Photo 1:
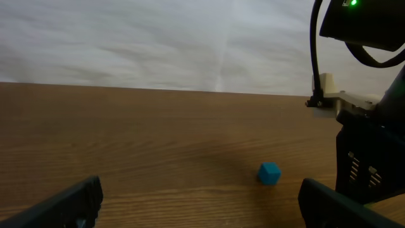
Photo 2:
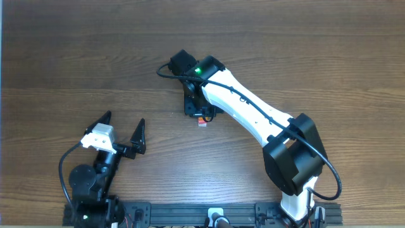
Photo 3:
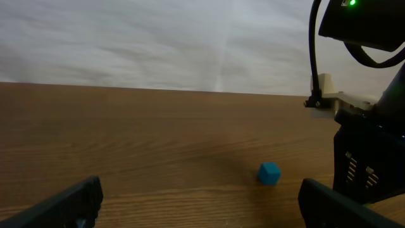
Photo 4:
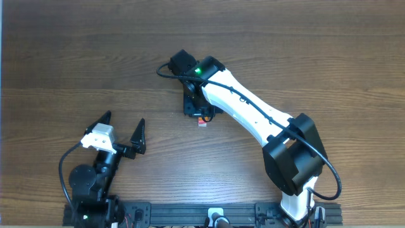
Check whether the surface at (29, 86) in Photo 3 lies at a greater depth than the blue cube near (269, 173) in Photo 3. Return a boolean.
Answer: true
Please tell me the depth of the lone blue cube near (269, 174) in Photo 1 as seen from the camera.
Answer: 13.6 inches.
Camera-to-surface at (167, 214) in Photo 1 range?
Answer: 11.0 inches from the camera.
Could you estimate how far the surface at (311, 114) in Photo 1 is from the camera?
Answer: I'd say 25.7 inches.
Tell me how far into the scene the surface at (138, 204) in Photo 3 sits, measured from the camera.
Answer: That's 11.2 inches.
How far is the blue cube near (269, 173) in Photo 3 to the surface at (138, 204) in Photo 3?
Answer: The distance is about 8.4 inches.
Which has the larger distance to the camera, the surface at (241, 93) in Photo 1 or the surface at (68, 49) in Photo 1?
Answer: The surface at (241, 93) in Photo 1 is farther.
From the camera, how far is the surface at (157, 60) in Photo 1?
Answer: About 23.5 inches from the camera.
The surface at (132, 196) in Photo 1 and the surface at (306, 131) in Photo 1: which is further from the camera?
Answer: The surface at (306, 131) in Photo 1, by depth.
